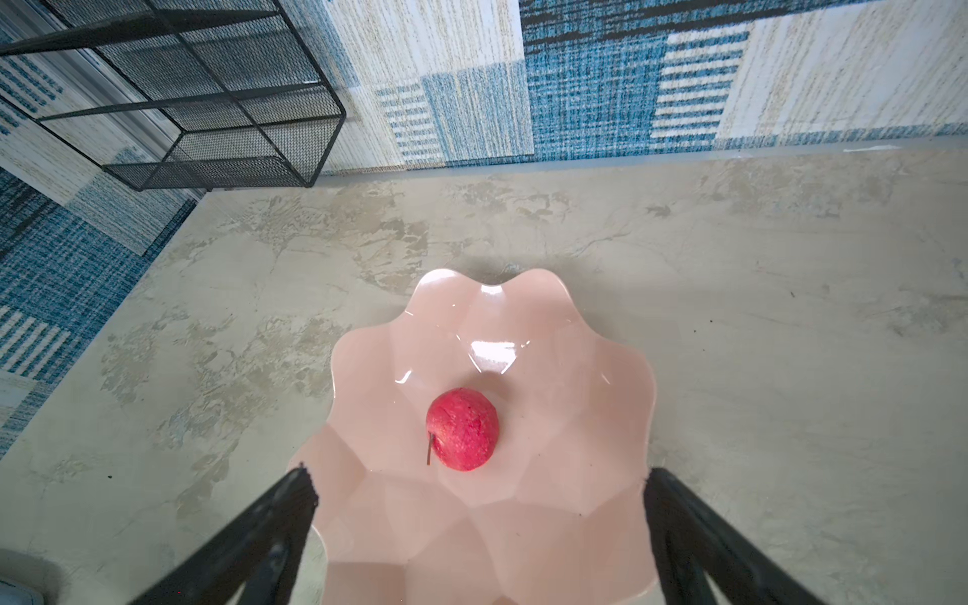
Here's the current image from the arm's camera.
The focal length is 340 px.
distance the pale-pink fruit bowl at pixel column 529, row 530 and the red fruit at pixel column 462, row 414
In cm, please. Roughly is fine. 8
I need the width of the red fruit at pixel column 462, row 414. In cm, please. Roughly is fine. 5
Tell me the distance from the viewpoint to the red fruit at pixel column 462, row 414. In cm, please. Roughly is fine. 24
